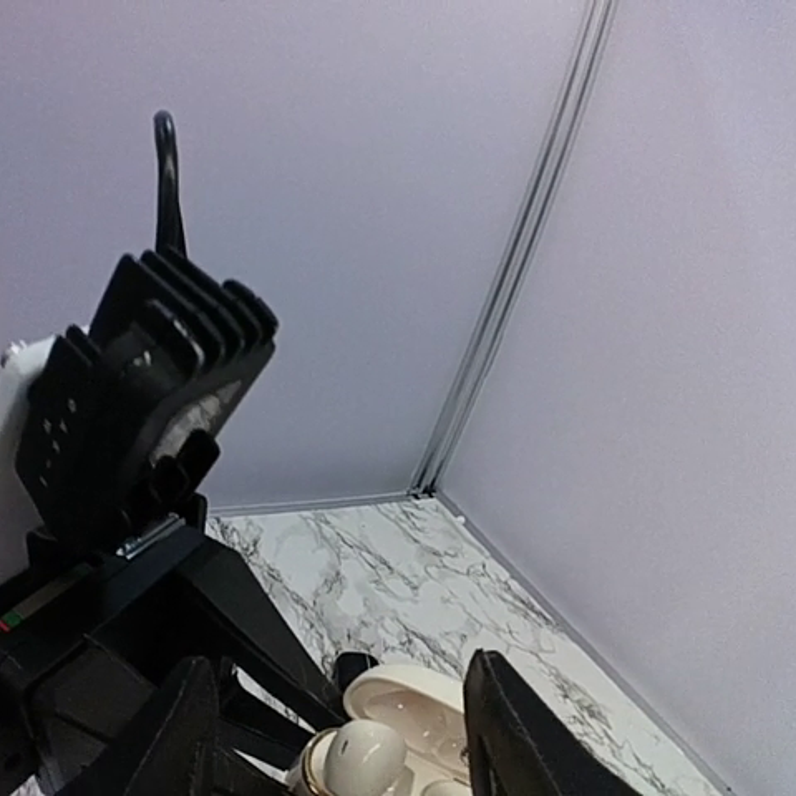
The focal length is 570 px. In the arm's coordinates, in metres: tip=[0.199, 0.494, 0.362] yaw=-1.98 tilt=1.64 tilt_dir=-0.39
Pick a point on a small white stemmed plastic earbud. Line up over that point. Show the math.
Small white stemmed plastic earbud: at (368, 750)
Where the gripper would land: (302, 764)
Offset right in the picture ≈ 0.012 m
Offset up in the picture ≈ 0.001 m
Picture right, in the arm's axes = (cos(yaw), sin(yaw)) = (cos(-1.98), sin(-1.98)) = (-0.398, -0.917)
Picture up, in the arm's axes = (-sin(yaw), cos(yaw)) = (0.917, -0.398)
Move = offset right · picture right + offset up · picture up = 0.012 · (-0.398, -0.917) + 0.001 · (0.917, -0.398) = (-0.004, -0.011) m
New position = tip + move = (0.199, 0.494) + (-0.004, -0.011) = (0.195, 0.483) m
Length of the move = √((-0.004)² + (-0.011)²) = 0.012 m
Already lined up (within 0.02 m)? 0.012 < 0.02, so yes
